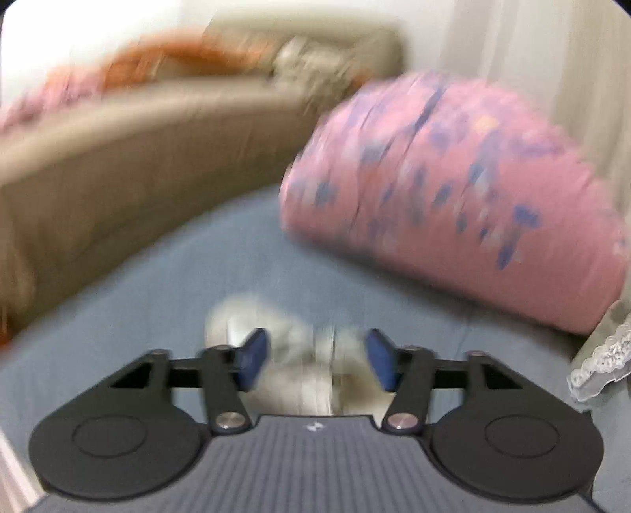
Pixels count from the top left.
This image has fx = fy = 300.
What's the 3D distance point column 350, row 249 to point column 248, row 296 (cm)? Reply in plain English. The direct distance between point column 350, row 249 and point column 248, row 296 works out to 20.1 centimeters.
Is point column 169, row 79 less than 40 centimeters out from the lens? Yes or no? no
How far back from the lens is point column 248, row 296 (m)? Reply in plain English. Seen from the camera, point column 248, row 296 lies at a depth of 0.382 meters.
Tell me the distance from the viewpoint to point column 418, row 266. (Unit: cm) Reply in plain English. The depth of point column 418, row 266 is 43.7 centimeters.
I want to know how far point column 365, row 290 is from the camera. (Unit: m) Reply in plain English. Point column 365, row 290 sits 0.435 meters from the camera.
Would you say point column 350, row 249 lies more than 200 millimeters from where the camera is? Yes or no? yes
